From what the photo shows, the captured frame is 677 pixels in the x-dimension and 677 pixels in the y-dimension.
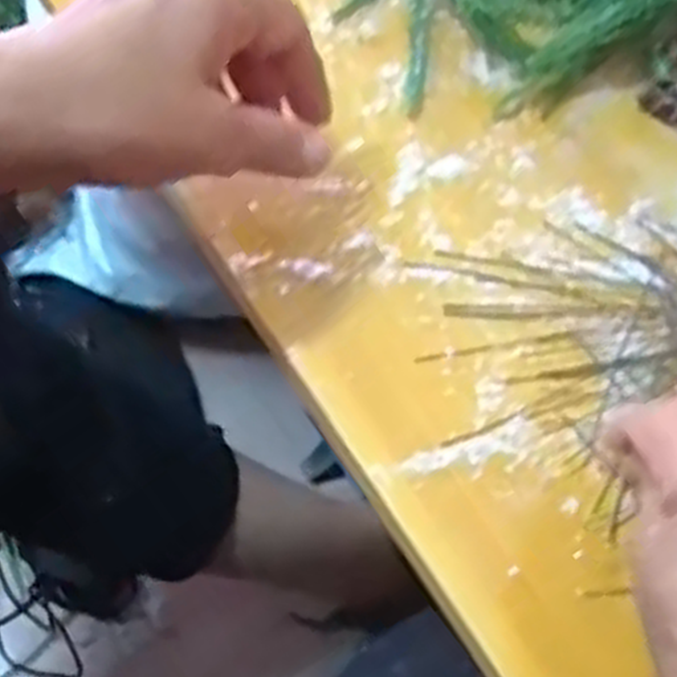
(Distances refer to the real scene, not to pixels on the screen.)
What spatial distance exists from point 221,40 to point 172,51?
21 mm

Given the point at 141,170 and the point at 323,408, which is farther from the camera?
the point at 323,408

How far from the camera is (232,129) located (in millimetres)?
345

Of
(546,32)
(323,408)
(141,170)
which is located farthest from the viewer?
(546,32)

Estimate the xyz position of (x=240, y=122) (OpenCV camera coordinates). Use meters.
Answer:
(-0.033, -0.068, 0.347)

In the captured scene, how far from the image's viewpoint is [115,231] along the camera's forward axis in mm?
868

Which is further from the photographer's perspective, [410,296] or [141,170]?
[410,296]

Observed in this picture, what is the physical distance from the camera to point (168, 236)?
83.5 centimetres

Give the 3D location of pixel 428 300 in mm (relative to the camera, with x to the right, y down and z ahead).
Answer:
(35, -14, 430)

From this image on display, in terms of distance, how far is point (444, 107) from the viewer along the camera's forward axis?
0.474 metres

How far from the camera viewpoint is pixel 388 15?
0.494m

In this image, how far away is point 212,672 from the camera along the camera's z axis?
87.1cm

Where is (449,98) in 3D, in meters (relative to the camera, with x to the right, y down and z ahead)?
(0.046, -0.100, 0.477)

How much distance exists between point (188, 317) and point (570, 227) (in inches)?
20.44

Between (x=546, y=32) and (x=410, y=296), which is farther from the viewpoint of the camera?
(x=546, y=32)

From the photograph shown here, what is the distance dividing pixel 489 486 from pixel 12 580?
1.872 feet

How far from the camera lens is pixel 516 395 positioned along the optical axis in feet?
1.354

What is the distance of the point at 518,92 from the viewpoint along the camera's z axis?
479mm

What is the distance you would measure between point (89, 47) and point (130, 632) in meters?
0.644

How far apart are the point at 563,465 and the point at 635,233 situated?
0.111 metres

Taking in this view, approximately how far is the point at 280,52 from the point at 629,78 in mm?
181

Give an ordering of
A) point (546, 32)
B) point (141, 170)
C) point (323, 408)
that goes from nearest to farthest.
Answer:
point (141, 170) < point (323, 408) < point (546, 32)

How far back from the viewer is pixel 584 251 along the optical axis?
0.449 m
